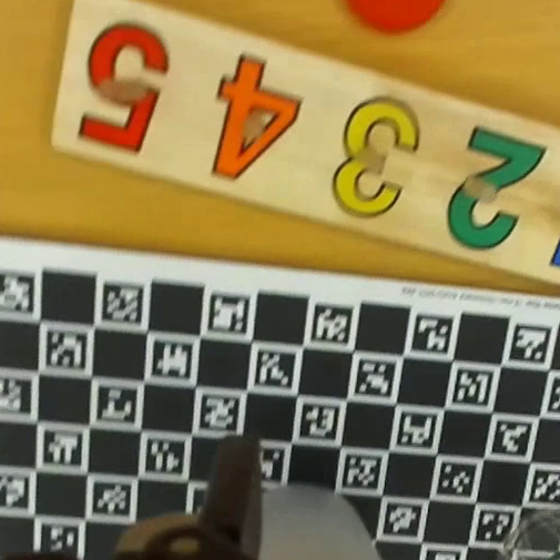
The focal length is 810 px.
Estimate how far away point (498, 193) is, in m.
0.300
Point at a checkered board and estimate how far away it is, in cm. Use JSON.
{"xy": [474, 407], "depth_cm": 33.0}
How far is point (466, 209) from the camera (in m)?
0.301
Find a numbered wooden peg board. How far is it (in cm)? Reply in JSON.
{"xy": [237, 116], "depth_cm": 28.8}
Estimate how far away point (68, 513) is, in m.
0.328
